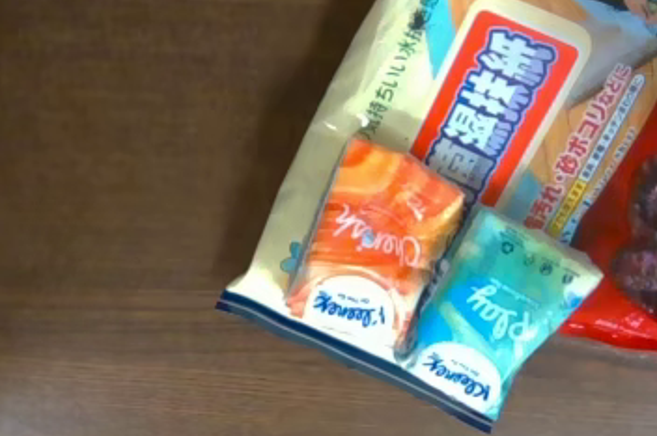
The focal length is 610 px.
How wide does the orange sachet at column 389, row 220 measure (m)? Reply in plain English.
Measured across, the orange sachet at column 389, row 220 comes to 0.050 m.
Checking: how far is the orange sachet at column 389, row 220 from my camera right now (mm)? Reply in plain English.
The distance between the lens and the orange sachet at column 389, row 220 is 241 mm.
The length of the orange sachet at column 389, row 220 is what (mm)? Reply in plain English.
The longest side of the orange sachet at column 389, row 220 is approximately 74 mm.
